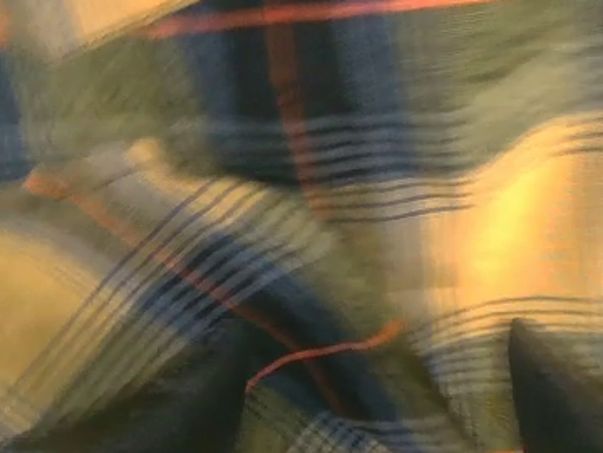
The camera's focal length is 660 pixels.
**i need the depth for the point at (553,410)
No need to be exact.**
0.10 m.

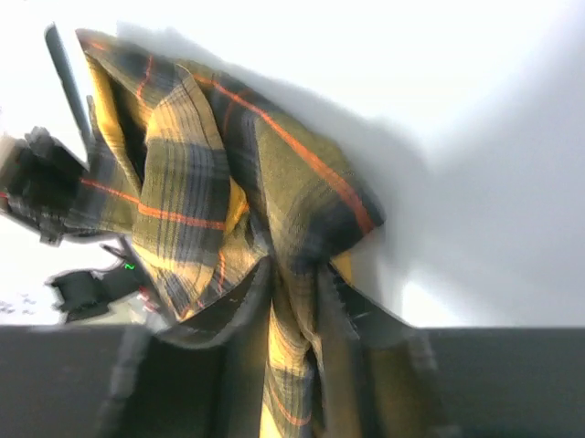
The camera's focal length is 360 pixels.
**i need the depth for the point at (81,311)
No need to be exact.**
0.59 m.

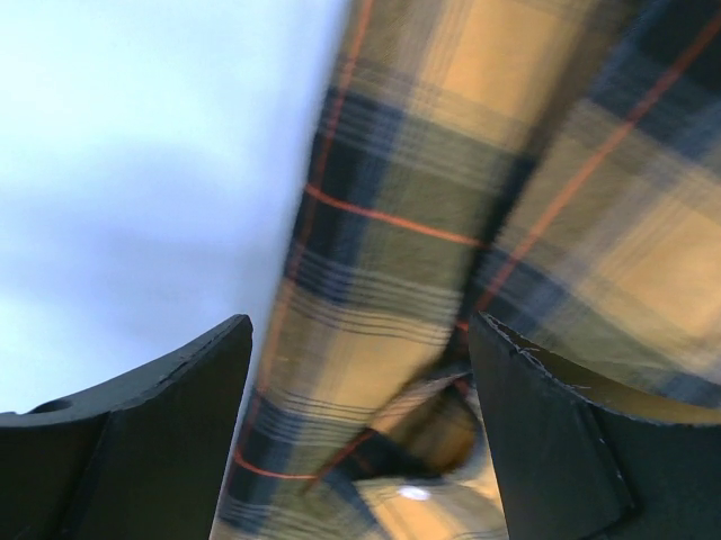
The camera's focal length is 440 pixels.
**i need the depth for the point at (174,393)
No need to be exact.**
0.09 m.

